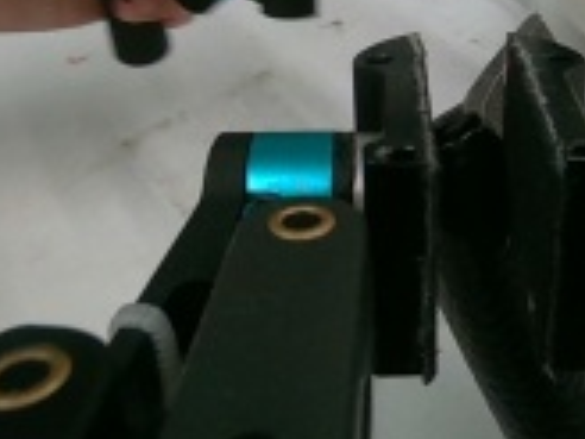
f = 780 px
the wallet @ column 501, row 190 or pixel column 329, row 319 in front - Pixel column 329, row 319.
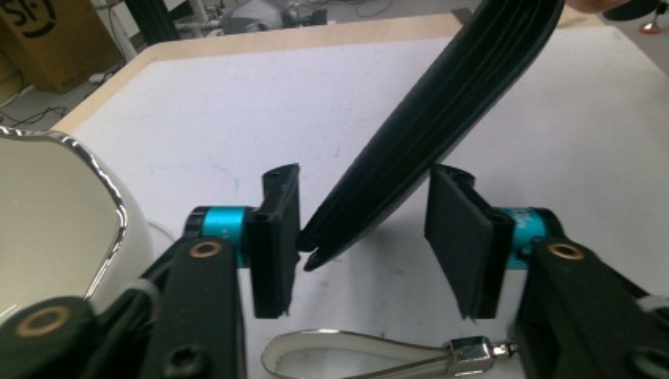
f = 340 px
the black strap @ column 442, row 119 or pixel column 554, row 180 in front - The black strap @ column 442, row 119.
